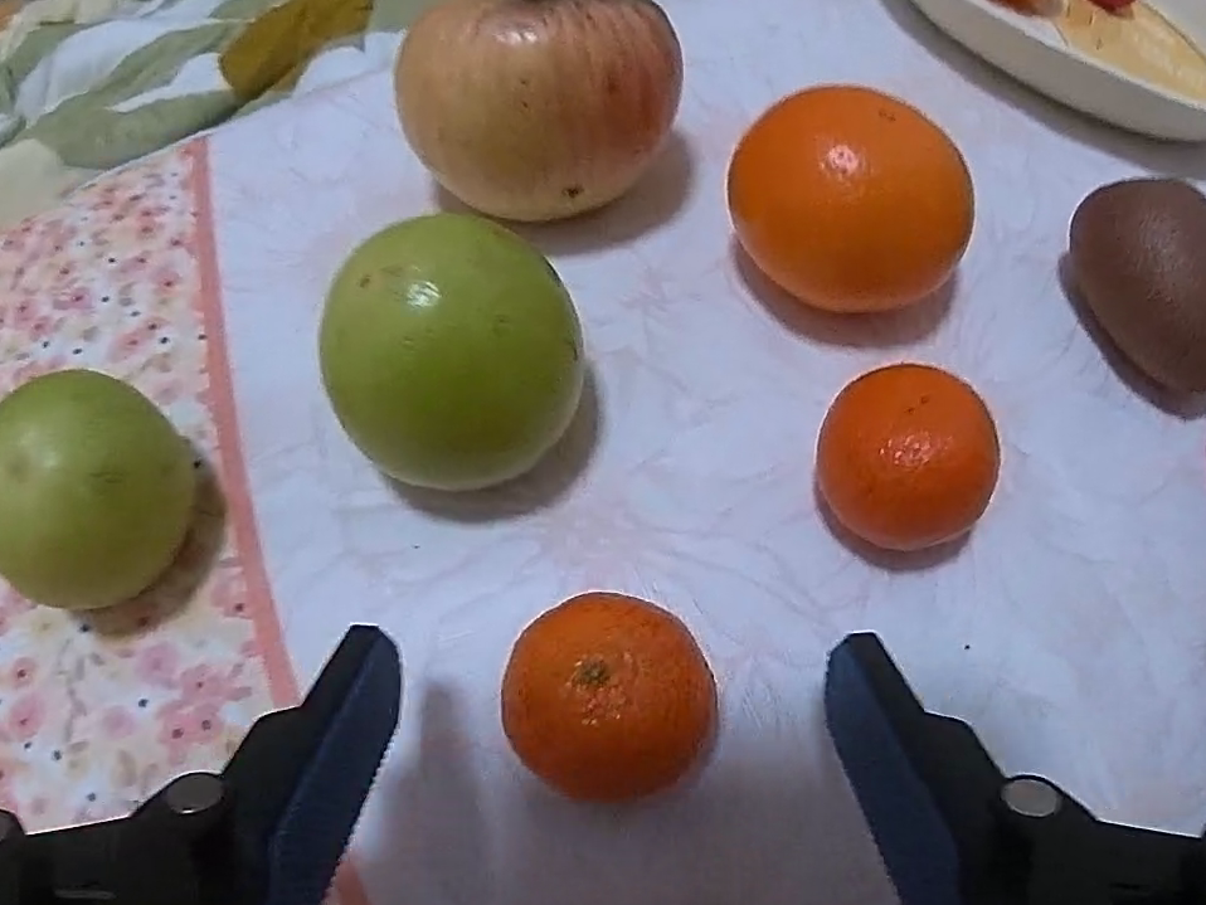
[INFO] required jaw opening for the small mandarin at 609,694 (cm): 3.5
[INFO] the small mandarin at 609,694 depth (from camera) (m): 0.115
